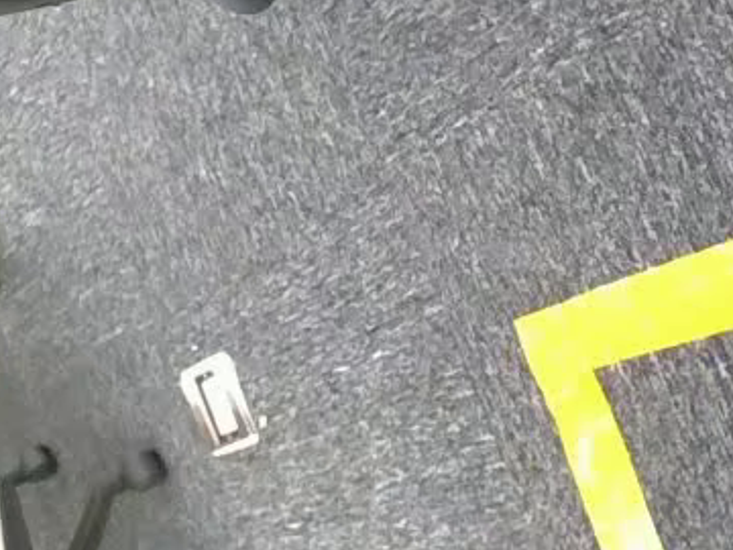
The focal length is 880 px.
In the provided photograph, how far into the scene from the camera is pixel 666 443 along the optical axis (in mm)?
600

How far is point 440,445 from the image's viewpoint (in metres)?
0.735

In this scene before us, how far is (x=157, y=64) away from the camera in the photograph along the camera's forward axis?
2.902 ft

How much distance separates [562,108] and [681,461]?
256mm

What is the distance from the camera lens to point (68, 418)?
1.112 meters

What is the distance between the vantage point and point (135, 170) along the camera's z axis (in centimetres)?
94.0

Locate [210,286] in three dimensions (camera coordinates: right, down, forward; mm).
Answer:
(-157, 11, 894)

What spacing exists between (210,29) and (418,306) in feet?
1.097

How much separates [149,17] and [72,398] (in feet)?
1.606

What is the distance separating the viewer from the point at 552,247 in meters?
0.637

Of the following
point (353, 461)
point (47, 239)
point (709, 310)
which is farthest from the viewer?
point (47, 239)

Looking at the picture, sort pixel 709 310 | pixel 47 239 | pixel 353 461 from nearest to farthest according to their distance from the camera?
1. pixel 709 310
2. pixel 353 461
3. pixel 47 239

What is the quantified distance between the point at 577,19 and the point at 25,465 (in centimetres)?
92.3

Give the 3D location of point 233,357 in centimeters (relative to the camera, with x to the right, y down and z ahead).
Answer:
(-13.4, 8.3, 89.2)

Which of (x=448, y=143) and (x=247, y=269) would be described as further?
(x=247, y=269)

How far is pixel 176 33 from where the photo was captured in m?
0.858

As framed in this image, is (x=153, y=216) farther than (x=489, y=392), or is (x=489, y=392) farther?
(x=153, y=216)

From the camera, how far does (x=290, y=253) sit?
814 millimetres

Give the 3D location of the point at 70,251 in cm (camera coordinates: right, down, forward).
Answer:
(-35.1, -2.8, 104.6)

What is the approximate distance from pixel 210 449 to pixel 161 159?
0.309 m

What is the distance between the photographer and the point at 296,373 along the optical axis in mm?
836

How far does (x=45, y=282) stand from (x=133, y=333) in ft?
0.576

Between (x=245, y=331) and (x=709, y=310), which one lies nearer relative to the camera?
(x=709, y=310)
